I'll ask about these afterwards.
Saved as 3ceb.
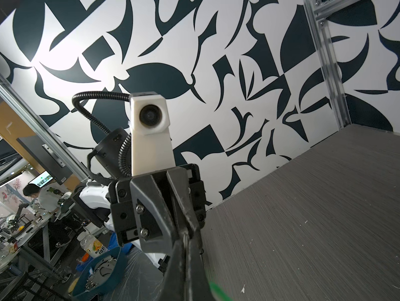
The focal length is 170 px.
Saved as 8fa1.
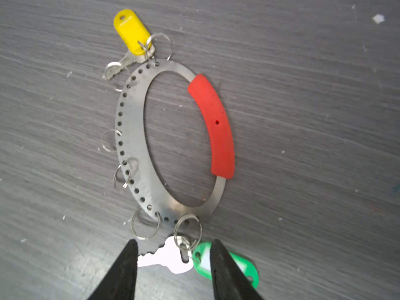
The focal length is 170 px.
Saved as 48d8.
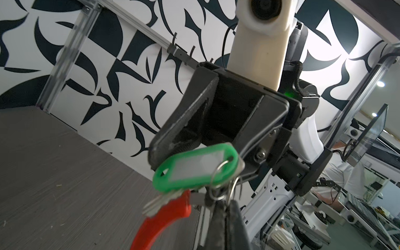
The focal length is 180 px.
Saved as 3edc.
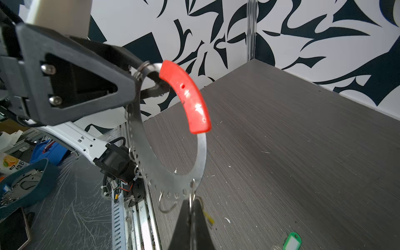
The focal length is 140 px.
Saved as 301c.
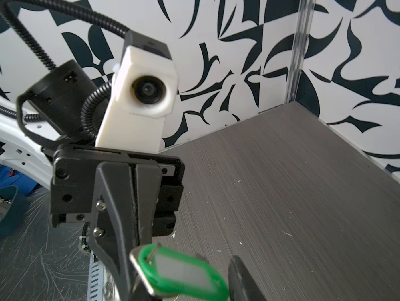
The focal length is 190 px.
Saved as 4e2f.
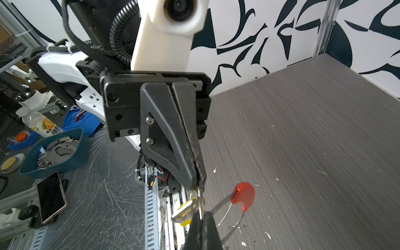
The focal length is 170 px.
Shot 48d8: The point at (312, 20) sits 58.7 centimetres from the camera.
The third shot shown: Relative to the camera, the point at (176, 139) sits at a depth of 12.3 centimetres.
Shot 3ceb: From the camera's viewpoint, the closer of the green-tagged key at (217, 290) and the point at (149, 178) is the point at (149, 178).
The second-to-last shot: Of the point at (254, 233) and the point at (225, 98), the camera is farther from the point at (225, 98).
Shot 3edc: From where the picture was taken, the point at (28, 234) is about 44.9 centimetres away.
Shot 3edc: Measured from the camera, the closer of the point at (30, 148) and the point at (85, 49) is the point at (85, 49).
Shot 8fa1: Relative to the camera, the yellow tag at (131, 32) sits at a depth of 14.5 centimetres.
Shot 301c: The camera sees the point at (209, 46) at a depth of 64.0 centimetres.
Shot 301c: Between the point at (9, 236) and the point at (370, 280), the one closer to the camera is the point at (370, 280).
